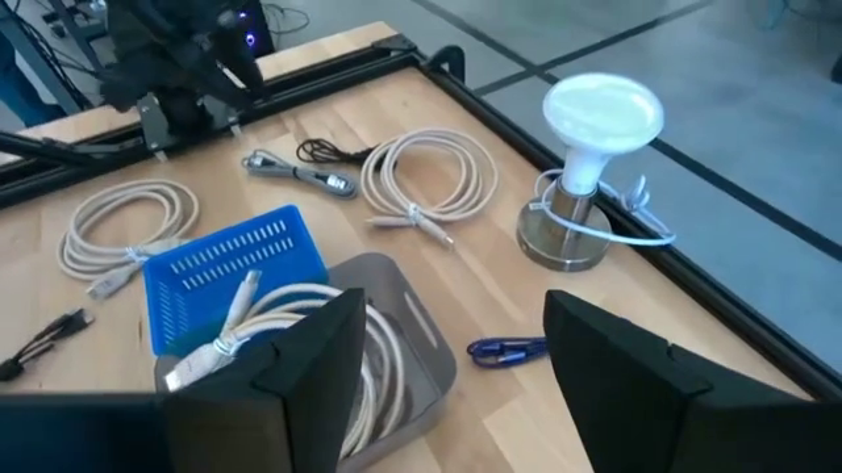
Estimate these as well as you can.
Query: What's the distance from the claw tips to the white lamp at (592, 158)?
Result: I'd put it at 29.5cm.
